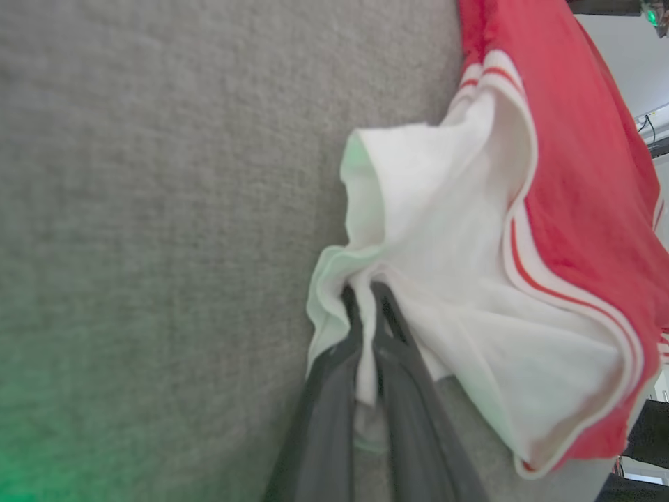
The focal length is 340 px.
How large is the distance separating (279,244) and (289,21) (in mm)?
48

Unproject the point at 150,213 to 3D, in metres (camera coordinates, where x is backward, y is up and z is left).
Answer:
(-0.053, 0.006, 0.027)

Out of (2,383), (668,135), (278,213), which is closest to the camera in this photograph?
(2,383)

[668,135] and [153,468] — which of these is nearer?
[153,468]

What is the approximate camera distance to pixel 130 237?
51 mm

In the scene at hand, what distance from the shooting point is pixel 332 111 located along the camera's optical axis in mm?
76

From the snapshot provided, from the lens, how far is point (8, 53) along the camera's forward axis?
4.5 centimetres

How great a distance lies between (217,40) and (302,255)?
4.3cm

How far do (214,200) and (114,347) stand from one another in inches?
1.01

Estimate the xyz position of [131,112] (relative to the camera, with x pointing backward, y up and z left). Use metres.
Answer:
(-0.053, 0.021, 0.030)

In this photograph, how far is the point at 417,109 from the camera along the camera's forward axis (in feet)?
0.315

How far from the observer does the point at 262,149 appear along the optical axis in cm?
6.4

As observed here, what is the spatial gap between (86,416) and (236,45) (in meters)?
0.064

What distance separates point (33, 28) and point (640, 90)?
1.241 meters

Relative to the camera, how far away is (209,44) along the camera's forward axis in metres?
0.061

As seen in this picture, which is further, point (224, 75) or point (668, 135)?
point (668, 135)

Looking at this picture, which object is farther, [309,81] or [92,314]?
[309,81]

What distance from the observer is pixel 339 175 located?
0.076 metres

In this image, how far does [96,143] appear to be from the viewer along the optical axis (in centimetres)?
5.0

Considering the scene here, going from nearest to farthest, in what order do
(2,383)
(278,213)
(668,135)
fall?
(2,383) < (278,213) < (668,135)

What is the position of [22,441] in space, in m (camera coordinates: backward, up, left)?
(-0.044, -0.023, 0.038)

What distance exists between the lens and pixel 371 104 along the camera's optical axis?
0.277 ft

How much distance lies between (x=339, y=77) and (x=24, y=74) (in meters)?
0.056
